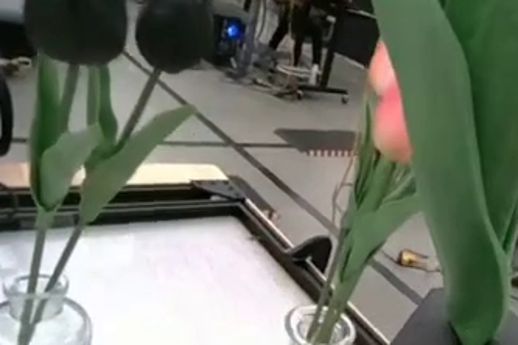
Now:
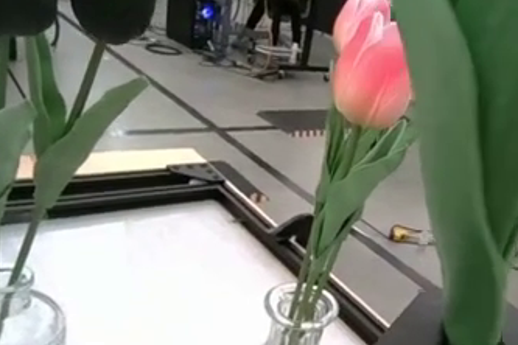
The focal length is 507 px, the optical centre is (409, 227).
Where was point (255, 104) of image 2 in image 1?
[273, 122]
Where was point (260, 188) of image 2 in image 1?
[273, 205]
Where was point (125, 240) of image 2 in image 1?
[146, 251]
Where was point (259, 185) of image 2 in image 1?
[272, 202]
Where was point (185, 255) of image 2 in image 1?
[204, 270]
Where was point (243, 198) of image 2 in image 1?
[261, 216]
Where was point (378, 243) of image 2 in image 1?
[386, 266]
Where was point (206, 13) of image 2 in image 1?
[231, 31]
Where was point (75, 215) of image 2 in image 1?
[101, 224]
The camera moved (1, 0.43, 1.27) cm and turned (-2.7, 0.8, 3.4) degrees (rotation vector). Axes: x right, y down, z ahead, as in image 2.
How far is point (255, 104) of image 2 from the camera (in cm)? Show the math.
Match in image 1: (273, 122)
Lens distortion: small
Corrected for the turn = (273, 122) rotated by (2.7, -0.8, -3.4) degrees = (257, 105)
Shift in x = 257 − 255 = 2 px, too small to triangulate
Depth by eye ≈ 377.1 cm
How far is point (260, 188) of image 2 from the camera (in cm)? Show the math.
Match in image 1: (273, 205)
Lens distortion: small
Corrected for the turn = (273, 205) rotated by (2.7, -0.8, -3.4) degrees = (263, 189)
Shift in x = 263 − 260 = 3 px, too small to triangulate
Depth by eye ≈ 259.8 cm
